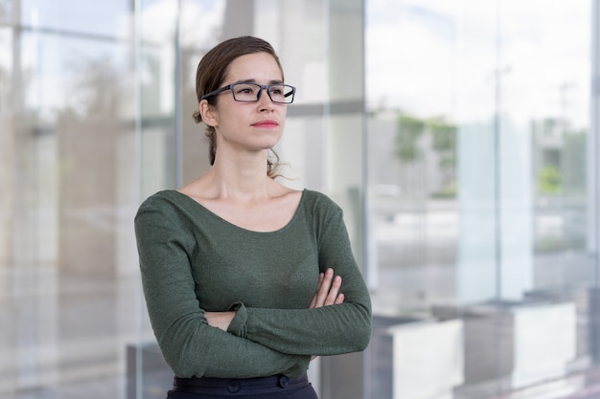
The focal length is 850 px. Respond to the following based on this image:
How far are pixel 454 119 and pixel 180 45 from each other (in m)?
2.65

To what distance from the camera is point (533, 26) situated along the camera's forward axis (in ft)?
22.3

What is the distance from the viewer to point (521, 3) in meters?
6.75

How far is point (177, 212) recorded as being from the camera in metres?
2.01

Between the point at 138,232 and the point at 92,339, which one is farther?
the point at 92,339

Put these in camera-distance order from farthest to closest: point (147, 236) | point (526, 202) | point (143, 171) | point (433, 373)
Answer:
point (526, 202) → point (433, 373) → point (143, 171) → point (147, 236)

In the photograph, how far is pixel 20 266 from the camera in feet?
15.5

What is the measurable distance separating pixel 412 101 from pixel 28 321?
3.20 metres

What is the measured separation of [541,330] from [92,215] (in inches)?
143

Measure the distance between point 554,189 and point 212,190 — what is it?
18.3 ft

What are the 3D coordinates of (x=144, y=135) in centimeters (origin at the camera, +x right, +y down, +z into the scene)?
(-85, -35, 467)

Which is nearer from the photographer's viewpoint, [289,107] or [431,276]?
[289,107]

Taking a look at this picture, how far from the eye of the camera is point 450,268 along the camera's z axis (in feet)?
21.6

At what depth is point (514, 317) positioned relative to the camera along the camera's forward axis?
6629mm

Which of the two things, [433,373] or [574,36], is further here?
[574,36]

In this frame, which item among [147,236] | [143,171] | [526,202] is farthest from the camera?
[526,202]

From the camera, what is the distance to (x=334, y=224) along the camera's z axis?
213cm

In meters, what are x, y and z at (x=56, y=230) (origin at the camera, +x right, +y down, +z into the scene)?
(-1.43, 0.18, 5.00)

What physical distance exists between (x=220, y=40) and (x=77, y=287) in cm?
175

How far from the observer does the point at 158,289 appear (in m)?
1.95

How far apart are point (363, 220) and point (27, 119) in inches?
82.7

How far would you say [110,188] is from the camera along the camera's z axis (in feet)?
17.1

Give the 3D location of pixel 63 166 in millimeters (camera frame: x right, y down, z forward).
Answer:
(-1392, -192, 5039)
